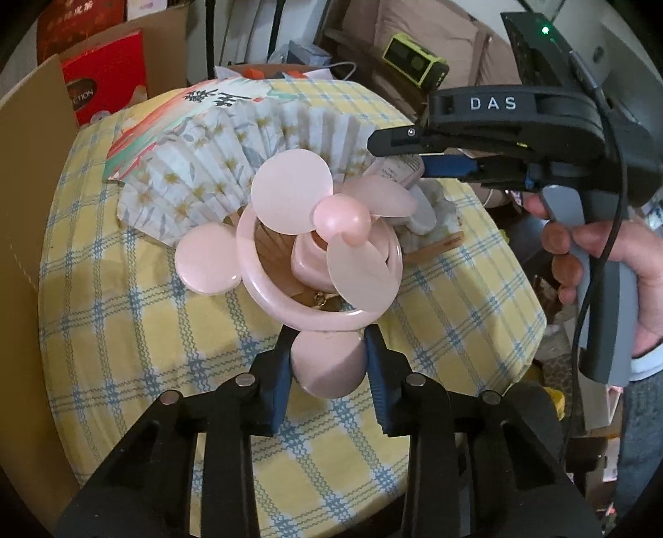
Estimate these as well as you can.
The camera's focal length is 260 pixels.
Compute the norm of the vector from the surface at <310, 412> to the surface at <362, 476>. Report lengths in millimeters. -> 47 millimeters
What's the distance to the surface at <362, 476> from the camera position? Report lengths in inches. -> 3.9 inches
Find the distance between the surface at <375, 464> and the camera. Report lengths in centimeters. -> 10.3 centimeters
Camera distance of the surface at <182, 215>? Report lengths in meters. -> 0.131 meters
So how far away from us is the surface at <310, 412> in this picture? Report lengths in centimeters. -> 11.1 centimeters
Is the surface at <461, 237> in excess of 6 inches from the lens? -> yes
